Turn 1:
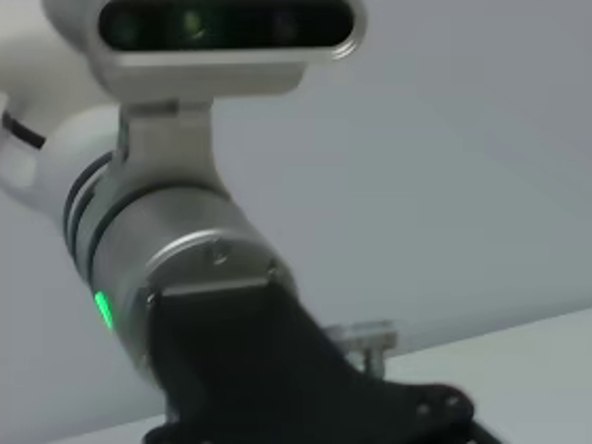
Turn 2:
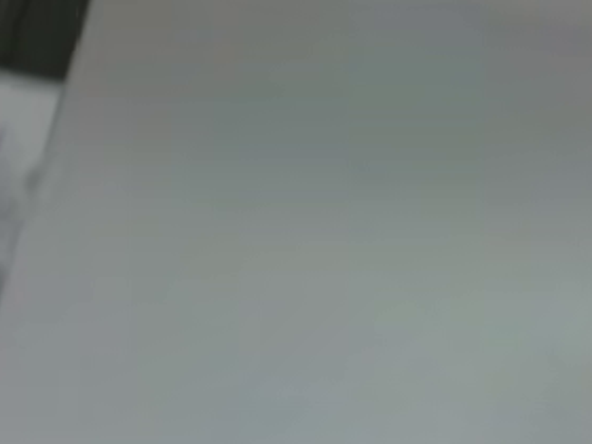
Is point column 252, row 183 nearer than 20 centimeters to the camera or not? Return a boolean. False
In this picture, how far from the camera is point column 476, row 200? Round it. About 29 centimeters
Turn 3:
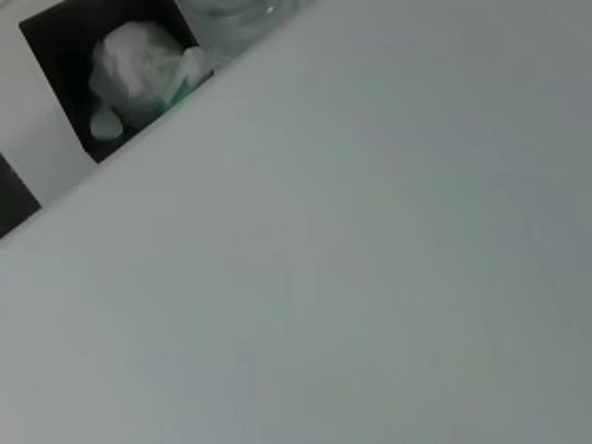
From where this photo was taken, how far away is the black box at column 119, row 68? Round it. About 64 centimeters
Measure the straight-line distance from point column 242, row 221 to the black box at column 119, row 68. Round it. About 45 centimeters
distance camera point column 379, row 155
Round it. About 20 centimeters
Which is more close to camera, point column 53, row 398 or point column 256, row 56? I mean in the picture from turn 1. Point column 256, row 56
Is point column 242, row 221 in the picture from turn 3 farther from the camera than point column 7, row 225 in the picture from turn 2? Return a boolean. False
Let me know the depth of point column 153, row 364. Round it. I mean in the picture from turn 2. About 28 centimeters
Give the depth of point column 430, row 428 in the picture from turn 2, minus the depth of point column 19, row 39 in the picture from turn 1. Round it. -24 centimeters
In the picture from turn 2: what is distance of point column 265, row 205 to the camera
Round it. About 29 centimeters
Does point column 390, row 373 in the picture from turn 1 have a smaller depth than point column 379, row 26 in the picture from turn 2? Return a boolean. False
